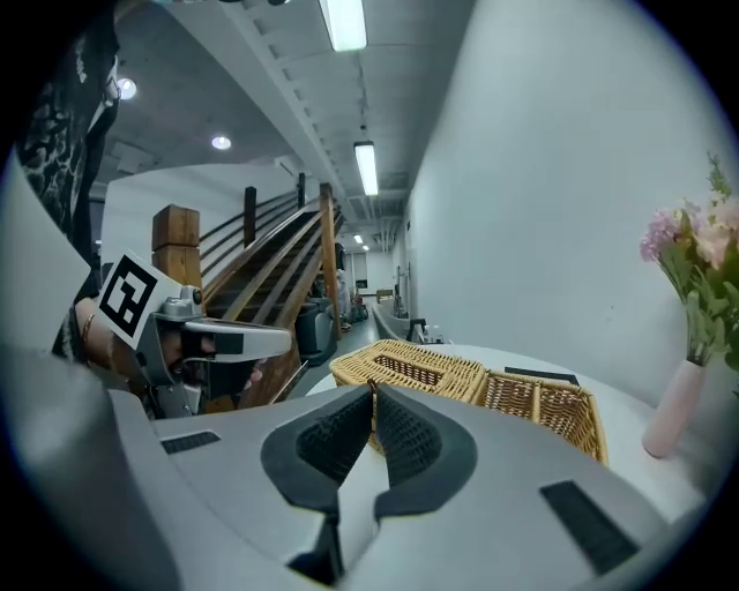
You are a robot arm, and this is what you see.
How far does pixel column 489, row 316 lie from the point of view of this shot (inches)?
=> 29.2 in
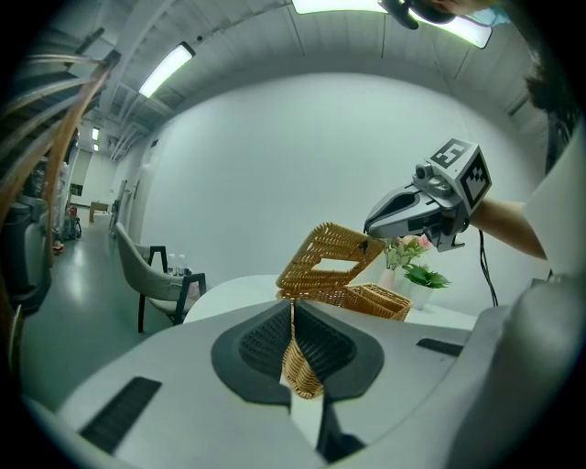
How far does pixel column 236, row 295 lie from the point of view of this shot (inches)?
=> 12.4 in
